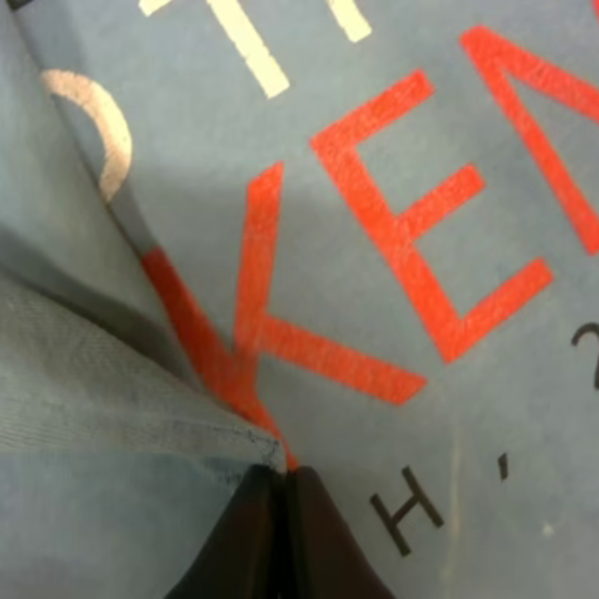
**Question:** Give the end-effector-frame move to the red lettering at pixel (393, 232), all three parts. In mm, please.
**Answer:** 24 millimetres right, 35 millimetres up, 41 millimetres forward

